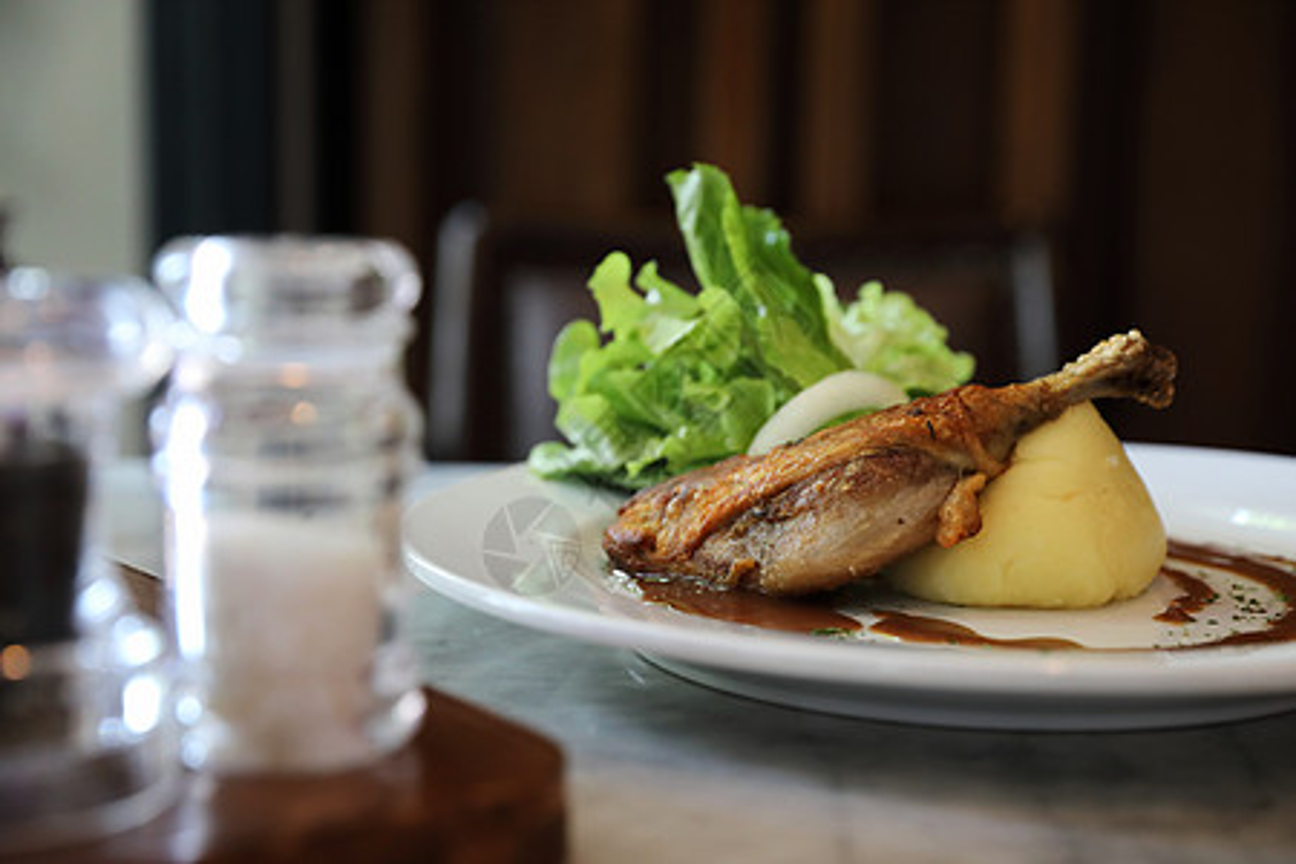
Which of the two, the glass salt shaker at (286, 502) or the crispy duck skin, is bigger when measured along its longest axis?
crispy duck skin
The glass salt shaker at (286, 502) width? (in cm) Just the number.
4.7
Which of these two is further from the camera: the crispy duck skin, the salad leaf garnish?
salad leaf garnish
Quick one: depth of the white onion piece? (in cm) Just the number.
73.2
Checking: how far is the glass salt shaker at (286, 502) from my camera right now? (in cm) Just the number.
48.7
